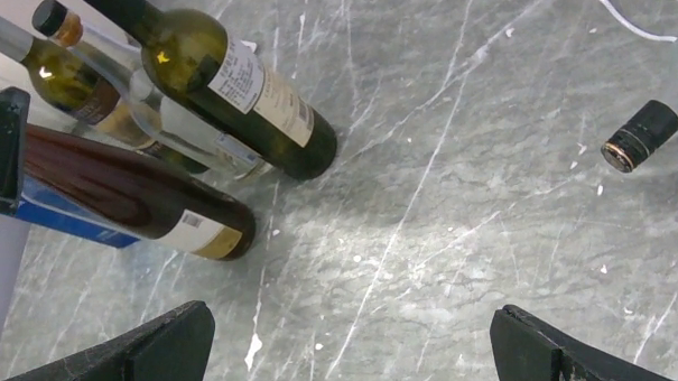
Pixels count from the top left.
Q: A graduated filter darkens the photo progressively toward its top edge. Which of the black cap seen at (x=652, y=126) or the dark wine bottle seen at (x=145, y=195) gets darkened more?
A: the black cap
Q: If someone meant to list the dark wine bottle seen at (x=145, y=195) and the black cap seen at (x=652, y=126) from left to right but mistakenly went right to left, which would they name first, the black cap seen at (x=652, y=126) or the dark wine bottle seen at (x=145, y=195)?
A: the black cap
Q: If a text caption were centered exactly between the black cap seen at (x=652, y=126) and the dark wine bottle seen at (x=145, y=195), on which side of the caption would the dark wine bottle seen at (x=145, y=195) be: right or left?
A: left
